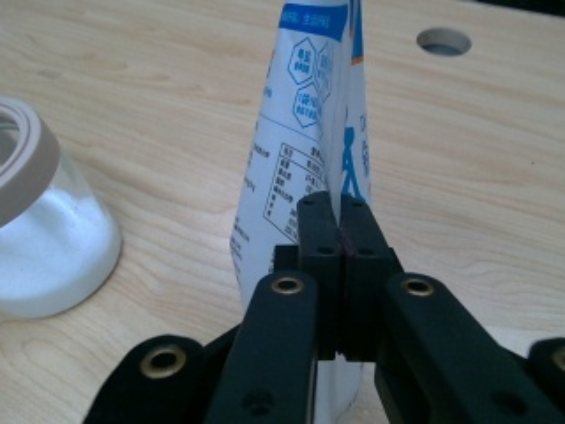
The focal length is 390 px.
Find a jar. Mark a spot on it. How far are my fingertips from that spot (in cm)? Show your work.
Where the fingertips would meet: pixel (328, 234), depth: about 11.2 cm
Jar: pixel (23, 239), depth: about 17.0 cm
Ahead = object depth - fingertip depth = 17.0 - 11.2 = 5.8 cm
Right of the fingertips: about -13.1 cm
Down from the fingertips: about 0.6 cm
Straight-line distance = sqrt(ahead^2 + right^2 + down^2) = sqrt(5.8^2 + (-13.1)^2 + 0.6^2) = 14.3 cm
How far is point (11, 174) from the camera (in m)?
0.154
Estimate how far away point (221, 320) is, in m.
0.209
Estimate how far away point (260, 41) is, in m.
0.372
